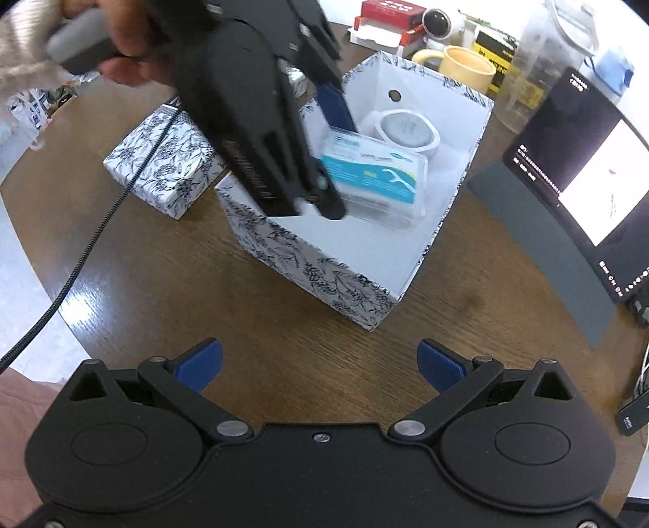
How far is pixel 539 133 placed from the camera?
0.298m

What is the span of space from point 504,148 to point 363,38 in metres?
0.320

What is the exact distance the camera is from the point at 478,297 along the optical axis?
0.283m

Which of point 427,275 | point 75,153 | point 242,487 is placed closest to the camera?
point 242,487

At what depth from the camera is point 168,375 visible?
7.4 cm

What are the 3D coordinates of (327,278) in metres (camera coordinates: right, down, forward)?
(0.006, 0.007, 0.218)

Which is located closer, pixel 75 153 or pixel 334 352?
pixel 334 352

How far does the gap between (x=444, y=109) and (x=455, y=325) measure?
258 mm

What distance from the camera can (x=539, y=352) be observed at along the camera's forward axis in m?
0.258

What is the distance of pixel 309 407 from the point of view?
0.246m

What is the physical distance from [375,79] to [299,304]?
0.291 m

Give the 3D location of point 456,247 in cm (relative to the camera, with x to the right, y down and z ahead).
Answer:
(14.9, -2.2, 30.6)

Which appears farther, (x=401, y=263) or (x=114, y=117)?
(x=114, y=117)

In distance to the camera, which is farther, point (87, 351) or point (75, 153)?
point (75, 153)

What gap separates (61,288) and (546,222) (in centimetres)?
64.9

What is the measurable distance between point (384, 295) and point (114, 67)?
0.192 meters

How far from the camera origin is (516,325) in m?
0.271

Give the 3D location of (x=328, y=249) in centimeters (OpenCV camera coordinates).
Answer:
(0.9, -1.8, 30.0)

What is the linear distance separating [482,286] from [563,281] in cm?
13.5

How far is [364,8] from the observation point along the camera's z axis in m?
0.411

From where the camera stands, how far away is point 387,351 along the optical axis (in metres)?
0.265

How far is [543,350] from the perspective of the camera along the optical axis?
0.847 feet

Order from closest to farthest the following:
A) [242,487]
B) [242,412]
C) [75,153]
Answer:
1. [242,487]
2. [242,412]
3. [75,153]
